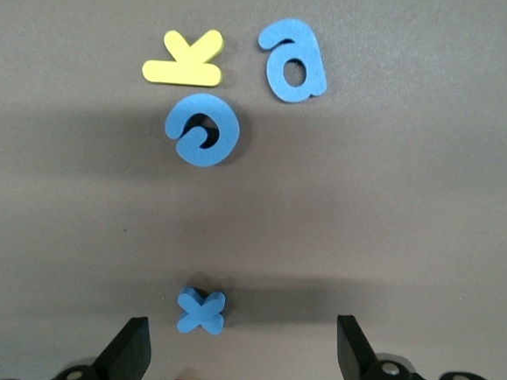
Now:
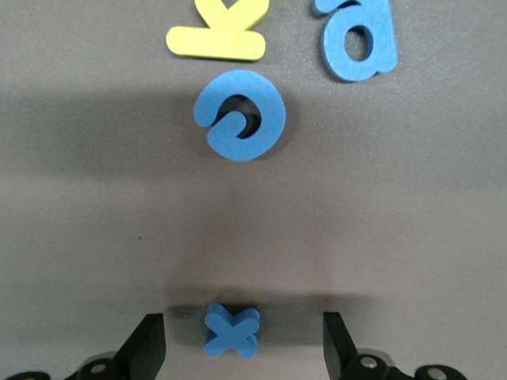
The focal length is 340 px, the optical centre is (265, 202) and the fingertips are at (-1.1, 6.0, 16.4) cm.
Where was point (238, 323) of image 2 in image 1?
[205, 303]
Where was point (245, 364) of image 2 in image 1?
[214, 340]
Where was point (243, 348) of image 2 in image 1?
[211, 325]
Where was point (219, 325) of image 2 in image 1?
[189, 304]
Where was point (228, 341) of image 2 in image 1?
[197, 318]
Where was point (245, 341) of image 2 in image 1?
[212, 318]
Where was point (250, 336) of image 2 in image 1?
[217, 315]
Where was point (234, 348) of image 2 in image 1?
[203, 325]
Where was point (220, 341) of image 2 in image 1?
[190, 318]
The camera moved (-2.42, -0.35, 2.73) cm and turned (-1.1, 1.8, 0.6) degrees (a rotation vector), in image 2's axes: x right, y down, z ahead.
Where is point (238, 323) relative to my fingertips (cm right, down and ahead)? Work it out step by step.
In image 1: (205, 303)
Lens distortion: small
Corrected for the turn = (205, 303) rotated by (1.1, -1.8, -0.6) degrees = (195, 297)
Shift in x = 195 - 238 = -43 px
Pixels from centre = 195 - 265 = -70 px
Depth = (focal length * move right - pixels from centre * move ahead) / shift = (340 * (-2.42) - (-70) * 2.73) / (-43) = (-822.8 - (-191.1)) / (-43) = -631.7 / (-43) = 14.7 cm
Right of the camera = (x - centre x) * depth / focal length = (238 - 265) * 14.7 / 340 = -1.2 cm
Down from the camera = (y - centre y) * depth / focal length = (323 - 202) * 14.7 / 340 = 5.2 cm
From the fingertips = (right, down, depth) - fingertips = (-1.2, 5.2, 14.7) - (-1.1, 6.0, 16.4) = (-0.1, -0.8, -1.7) cm
Between the fingers? yes
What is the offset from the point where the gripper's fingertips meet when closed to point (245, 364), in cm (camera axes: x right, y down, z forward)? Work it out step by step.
In image 1: (214, 340)
Lens distortion: small
Corrected for the turn = (214, 340) rotated by (1.1, -1.8, -0.6) degrees = (205, 334)
Shift in x = 205 - 245 = -40 px
Pixels from centre = 205 - 265 = -60 px
Depth = (focal length * move right - pixels from centre * move ahead) / shift = (340 * (-2.42) - (-60) * 2.73) / (-40) = (-822.8 - (-163.8)) / (-40) = -659 / (-40) = 16.5 cm
Right of the camera = (x - centre x) * depth / focal length = (245 - 265) * 16.5 / 340 = -1.0 cm
Down from the camera = (y - centre y) * depth / focal length = (364 - 202) * 16.5 / 340 = 7.9 cm
From the fingertips = (right, down, depth) - fingertips = (-1.0, 7.9, 16.5) - (-1.1, 6.0, 16.4) = (0.1, 1.9, 0.1) cm
Between the fingers? no
